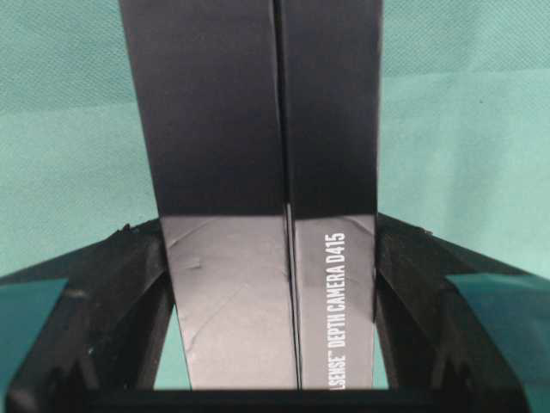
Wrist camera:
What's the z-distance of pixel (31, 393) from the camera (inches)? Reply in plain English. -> Looking through the camera, pixel (31, 393) is about 3.4 in away.
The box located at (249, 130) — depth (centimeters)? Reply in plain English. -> The depth of the box located at (249, 130) is 11.6 cm.
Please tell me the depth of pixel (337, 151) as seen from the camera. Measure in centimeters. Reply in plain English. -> The depth of pixel (337, 151) is 11.9 cm.
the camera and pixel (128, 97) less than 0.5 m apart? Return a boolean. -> true
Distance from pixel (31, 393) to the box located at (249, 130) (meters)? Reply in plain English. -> The straight-line distance between the box located at (249, 130) and pixel (31, 393) is 0.064 m.
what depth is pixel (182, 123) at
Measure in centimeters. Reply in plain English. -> Pixel (182, 123) lies at roughly 11.5 cm from the camera.
